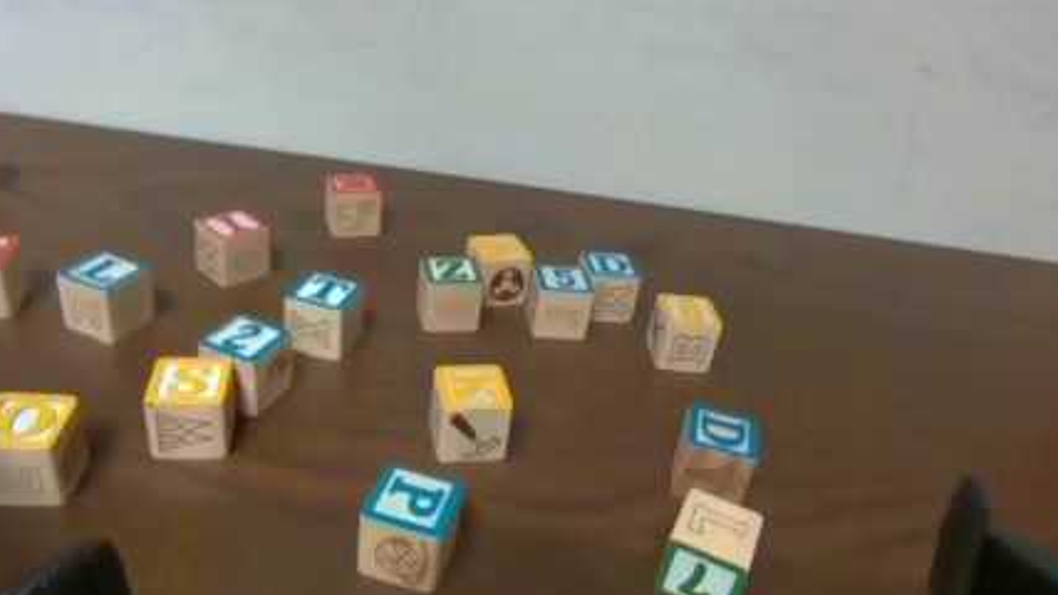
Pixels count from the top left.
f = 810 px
<question>Quick check: width of the cube seen at (x=417, y=497)? (Unit: m) Round it. Return JSON.</question>
<answer>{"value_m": 0.03}</answer>
<question>How far away does the cube seen at (x=417, y=497) sit from the point where this was shot? (Unit: m) Round it. Return JSON.</question>
<answer>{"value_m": 0.29}</answer>
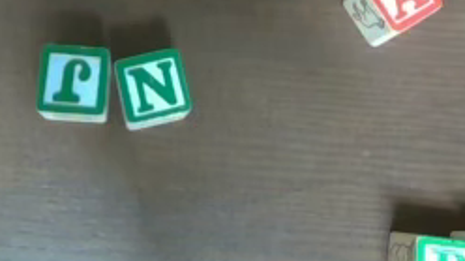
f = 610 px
<question>Quick check: width of the green-lettered cube seen at (x=72, y=79)? (Unit: m) Round it. Return JSON.</question>
<answer>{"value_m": 0.03}</answer>
<question>How far away does the green-lettered cube seen at (x=72, y=79) sit from the point where this was shot? (Unit: m) Round it. Return JSON.</question>
<answer>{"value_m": 0.27}</answer>
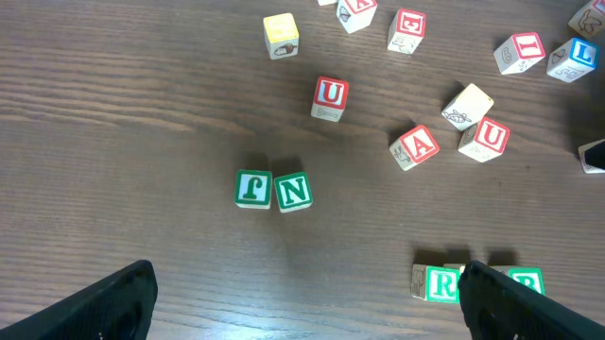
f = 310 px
<question>Quick check: width of the red-lettered cube seen at (x=414, y=146)? (Unit: m) Round it. Return JSON.</question>
<answer>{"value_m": 0.04}</answer>
<question>How far away does the yellow block sit from the point where this was shot? (Unit: m) Round it. Return JSON.</question>
<answer>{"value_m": 0.31}</answer>
